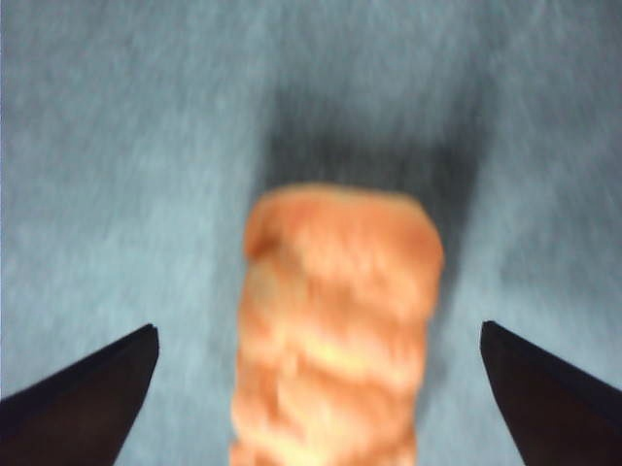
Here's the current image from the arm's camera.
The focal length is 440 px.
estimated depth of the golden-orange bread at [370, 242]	0.11 m
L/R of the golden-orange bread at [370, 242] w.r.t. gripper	right
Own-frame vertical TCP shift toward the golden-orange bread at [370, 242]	up
